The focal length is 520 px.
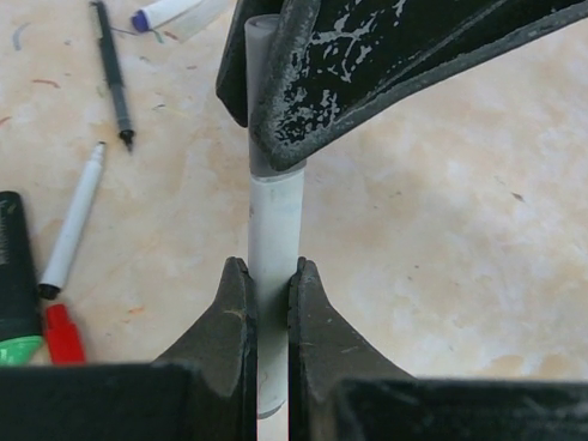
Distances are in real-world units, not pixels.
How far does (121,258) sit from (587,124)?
31.0 centimetres

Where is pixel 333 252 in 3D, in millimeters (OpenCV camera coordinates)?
(20, 16, 272)

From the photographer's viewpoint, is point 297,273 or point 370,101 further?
point 297,273

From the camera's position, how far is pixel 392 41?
9.2cm

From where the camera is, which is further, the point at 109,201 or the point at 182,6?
the point at 182,6

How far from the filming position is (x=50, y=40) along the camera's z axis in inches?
11.51

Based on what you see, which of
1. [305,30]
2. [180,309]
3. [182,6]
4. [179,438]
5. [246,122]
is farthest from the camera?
[182,6]

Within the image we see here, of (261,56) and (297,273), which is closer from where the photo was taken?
(261,56)

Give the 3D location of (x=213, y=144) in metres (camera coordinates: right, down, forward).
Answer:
(-0.045, -0.042, 0.285)

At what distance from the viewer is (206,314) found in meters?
0.100

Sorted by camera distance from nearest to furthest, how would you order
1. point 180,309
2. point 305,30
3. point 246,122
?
point 305,30 → point 246,122 → point 180,309

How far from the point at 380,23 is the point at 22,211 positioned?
0.210 m

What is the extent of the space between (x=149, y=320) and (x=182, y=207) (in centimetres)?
6.0

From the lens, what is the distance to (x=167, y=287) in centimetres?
24.7

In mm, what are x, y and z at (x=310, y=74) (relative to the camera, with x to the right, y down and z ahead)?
(3, -25, 89)

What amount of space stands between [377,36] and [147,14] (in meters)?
0.252

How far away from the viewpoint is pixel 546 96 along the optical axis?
35.3cm

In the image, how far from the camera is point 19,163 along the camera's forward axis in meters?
0.257

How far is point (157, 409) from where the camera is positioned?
0.032m

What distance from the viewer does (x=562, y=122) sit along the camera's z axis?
346 mm

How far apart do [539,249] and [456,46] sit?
9.33 inches

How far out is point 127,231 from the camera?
0.254 meters

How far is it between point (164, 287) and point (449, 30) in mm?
189
